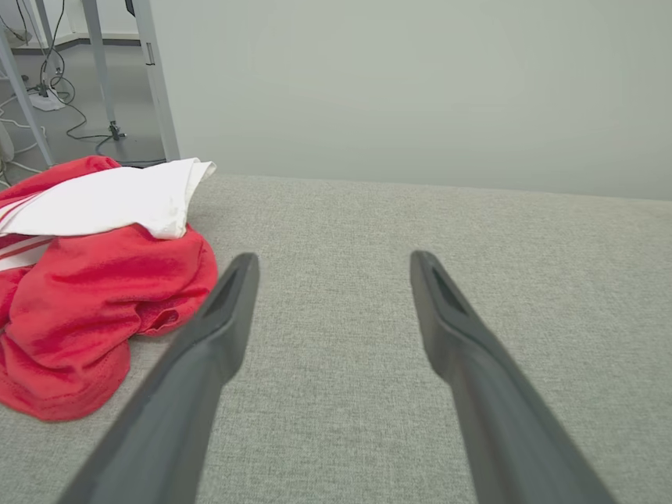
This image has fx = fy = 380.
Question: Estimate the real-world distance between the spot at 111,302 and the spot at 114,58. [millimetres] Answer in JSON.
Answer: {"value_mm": 2324}

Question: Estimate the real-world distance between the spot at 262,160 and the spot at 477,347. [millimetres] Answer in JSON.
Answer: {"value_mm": 615}

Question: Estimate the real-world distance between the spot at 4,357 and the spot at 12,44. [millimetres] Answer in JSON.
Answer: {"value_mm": 2185}

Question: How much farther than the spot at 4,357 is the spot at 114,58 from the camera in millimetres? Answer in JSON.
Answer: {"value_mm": 1751}

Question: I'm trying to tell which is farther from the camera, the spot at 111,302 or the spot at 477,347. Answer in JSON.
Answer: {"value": "spot at 111,302"}

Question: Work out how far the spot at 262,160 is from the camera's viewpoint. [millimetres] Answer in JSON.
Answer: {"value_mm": 646}

